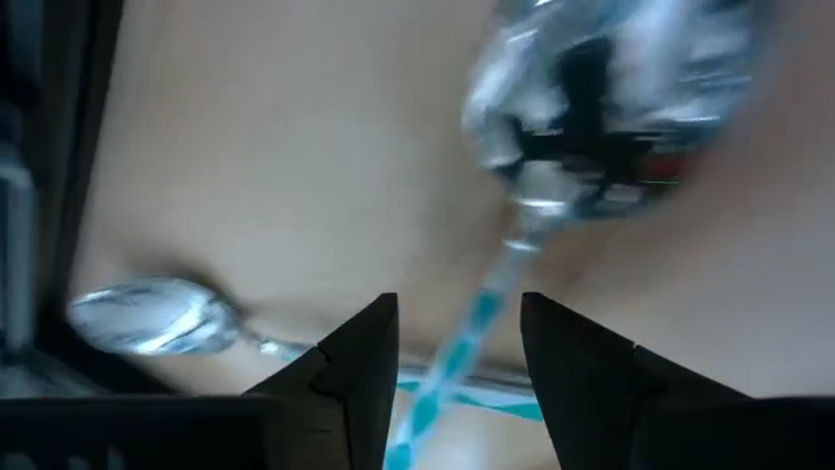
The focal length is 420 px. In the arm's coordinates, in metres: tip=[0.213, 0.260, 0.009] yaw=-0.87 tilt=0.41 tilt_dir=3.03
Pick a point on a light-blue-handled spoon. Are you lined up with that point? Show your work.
Light-blue-handled spoon: at (472, 342)
Going straight down, the gripper lands at: (472, 276)
Error right in the image ~ 0.003 m
Error up in the image ~ -0.017 m
Image right, in the arm's axes = (cos(yaw), sin(yaw)) = (cos(-0.87), sin(-0.87)) = (0.645, -0.764)
Image up, in the arm's axes = (-sin(yaw), cos(yaw)) = (0.764, 0.645)
Move = error right * image right + error up * image up = 0.003 * (0.645, -0.764) + (-0.017) * (0.764, 0.645) = (-0.011, -0.013) m
Target = tip + move = (0.213, 0.260) + (-0.011, -0.013) = (0.202, 0.247) m
Distance to move = sqrt((-0.011)**2 + (-0.013)**2) = 0.017 m
Lined up (within 0.02 m)? 0.017 < 0.02, so yes
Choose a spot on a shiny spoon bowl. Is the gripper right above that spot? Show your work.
Shiny spoon bowl: at (148, 317)
Going straight down, the gripper lands at: (472, 276)
Error right in the image ~ -0.111 m
Error up in the image ~ -0.029 m
Image right, in the arm's axes = (cos(yaw), sin(yaw)) = (cos(-0.87), sin(-0.87)) = (0.645, -0.764)
Image up, in the arm's axes = (-sin(yaw), cos(yaw)) = (0.764, 0.645)
Move = error right * image right + error up * image up = -0.111 * (0.645, -0.764) + (-0.029) * (0.764, 0.645) = (-0.094, 0.066) m
Target = tip + move = (0.213, 0.260) + (-0.094, 0.066) = (0.119, 0.326) m
Distance to move = sqrt((-0.094)**2 + 0.066**2) = 0.115 m
Lined up (within 0.02 m)? 0.115 >= 0.02, so no
